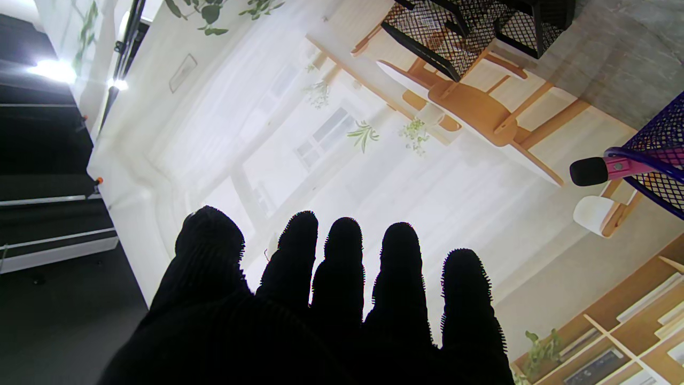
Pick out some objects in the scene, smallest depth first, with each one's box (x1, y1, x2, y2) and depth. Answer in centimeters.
1. blue mesh basket: [604, 92, 684, 220]; 16.1 cm
2. pink microphone: [570, 148, 684, 186]; 17.5 cm
3. black mesh basket: [494, 0, 575, 59]; 27.0 cm
4. black mesh basket: [382, 0, 508, 81]; 29.0 cm

